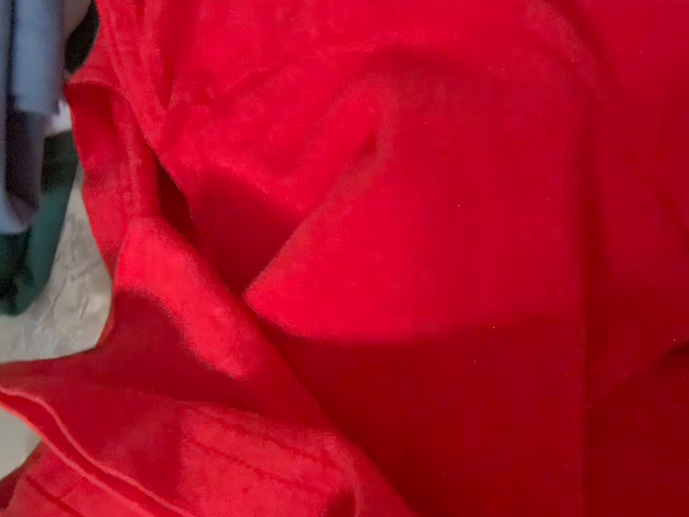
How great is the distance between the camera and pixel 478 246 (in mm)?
120

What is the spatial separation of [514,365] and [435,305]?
2.1 cm

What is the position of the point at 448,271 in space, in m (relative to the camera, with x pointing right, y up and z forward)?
(0.024, -0.003, 0.120)

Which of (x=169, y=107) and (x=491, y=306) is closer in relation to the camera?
(x=491, y=306)

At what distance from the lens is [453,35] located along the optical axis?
142 millimetres

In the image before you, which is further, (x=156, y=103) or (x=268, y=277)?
(x=156, y=103)

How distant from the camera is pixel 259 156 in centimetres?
17.1

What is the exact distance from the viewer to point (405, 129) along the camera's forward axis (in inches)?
5.02

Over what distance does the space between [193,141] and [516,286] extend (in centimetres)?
12.1

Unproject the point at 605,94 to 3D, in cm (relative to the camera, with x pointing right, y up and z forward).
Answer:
(6.0, 3.5, 12.5)

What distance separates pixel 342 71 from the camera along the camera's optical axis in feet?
0.53

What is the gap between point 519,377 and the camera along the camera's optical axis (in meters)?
0.11

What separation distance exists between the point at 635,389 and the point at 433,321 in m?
0.05

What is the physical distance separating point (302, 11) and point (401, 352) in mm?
107

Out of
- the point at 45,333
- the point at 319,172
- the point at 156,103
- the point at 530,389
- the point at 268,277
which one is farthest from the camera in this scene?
the point at 45,333

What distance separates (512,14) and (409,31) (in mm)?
28

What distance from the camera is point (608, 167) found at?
0.397 feet

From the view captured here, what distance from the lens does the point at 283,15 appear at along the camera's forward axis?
0.17 metres

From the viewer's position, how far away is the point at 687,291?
110 millimetres

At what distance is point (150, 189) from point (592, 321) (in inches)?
5.97

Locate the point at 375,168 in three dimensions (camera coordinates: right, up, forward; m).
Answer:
(0.007, 0.019, 0.127)

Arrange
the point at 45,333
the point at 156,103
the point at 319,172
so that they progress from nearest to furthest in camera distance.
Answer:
the point at 319,172
the point at 156,103
the point at 45,333
